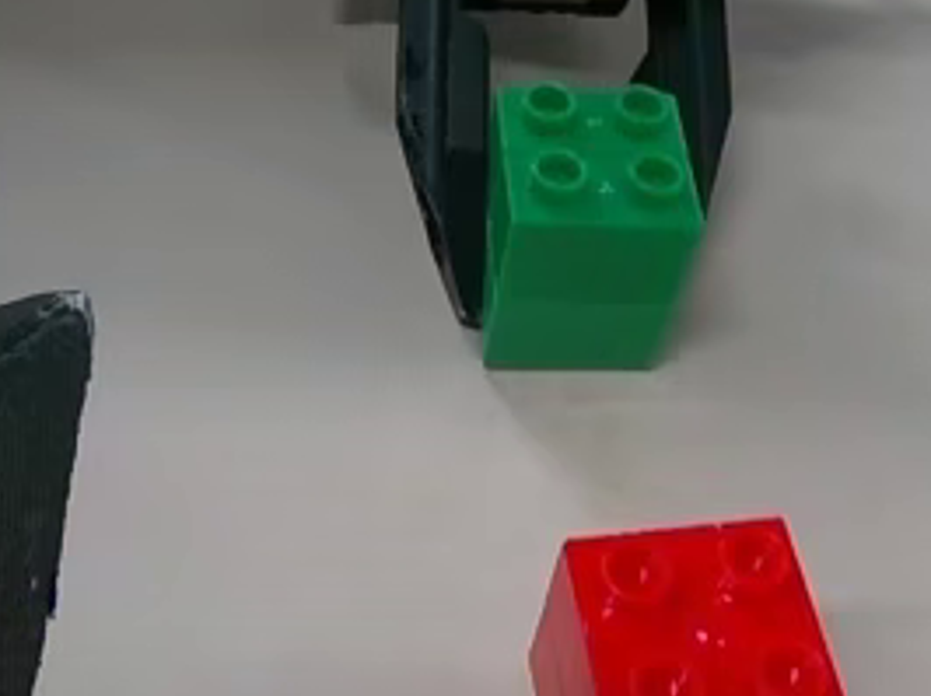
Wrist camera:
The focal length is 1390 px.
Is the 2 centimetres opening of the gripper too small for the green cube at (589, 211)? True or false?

true

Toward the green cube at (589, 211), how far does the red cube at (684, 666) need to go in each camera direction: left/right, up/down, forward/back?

0.6 centimetres to the left, 5.5 centimetres up and 4.7 centimetres forward

